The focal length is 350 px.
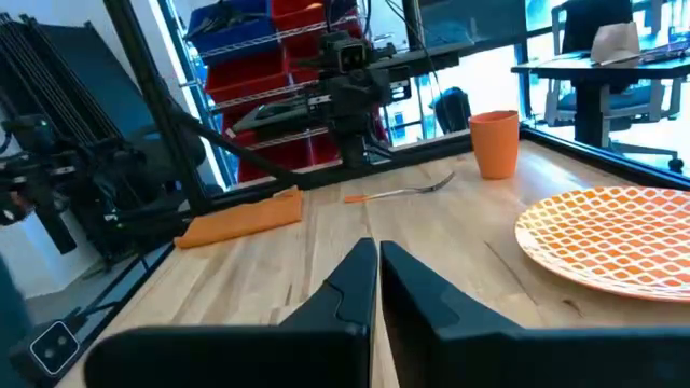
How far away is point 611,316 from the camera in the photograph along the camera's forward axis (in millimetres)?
284

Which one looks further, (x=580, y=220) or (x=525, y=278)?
(x=580, y=220)

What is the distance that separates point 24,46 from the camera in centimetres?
177.2

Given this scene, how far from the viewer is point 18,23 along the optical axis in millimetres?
1770

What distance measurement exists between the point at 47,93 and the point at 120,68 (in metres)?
0.541

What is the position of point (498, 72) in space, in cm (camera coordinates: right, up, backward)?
(115.7, 92.8, -264.3)

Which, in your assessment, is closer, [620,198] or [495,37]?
[620,198]

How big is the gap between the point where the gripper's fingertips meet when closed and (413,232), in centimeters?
39.0

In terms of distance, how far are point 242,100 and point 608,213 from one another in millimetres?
1605

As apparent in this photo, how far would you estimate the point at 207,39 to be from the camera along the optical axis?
1627mm

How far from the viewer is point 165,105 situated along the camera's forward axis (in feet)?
2.203

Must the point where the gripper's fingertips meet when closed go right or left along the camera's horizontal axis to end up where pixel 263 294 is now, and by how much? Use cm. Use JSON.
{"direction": "left", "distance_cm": 11.3}

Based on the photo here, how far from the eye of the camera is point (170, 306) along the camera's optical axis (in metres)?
0.455

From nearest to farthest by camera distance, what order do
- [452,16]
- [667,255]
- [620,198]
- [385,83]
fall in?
[667,255], [620,198], [385,83], [452,16]

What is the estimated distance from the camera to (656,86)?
57.15 inches

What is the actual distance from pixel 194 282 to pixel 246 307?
12.9cm

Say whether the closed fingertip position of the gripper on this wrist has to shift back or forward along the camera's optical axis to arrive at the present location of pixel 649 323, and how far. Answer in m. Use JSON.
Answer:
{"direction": "forward", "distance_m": 0.160}

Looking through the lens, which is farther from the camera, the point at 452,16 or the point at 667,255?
the point at 452,16

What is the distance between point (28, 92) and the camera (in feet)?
5.805

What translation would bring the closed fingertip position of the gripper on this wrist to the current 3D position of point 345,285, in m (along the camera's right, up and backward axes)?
(-0.011, 0.000, 0.036)

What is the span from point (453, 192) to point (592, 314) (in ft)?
1.012

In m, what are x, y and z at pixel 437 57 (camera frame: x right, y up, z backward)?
(0.264, 0.399, -1.014)

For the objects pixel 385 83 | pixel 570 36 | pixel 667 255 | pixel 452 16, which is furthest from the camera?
pixel 452 16

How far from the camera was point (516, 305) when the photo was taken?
0.319 meters

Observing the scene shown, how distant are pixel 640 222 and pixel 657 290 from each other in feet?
0.405

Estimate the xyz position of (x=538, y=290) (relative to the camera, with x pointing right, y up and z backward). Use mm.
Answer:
(182, -91, -329)

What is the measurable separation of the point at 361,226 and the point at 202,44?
4.957 feet
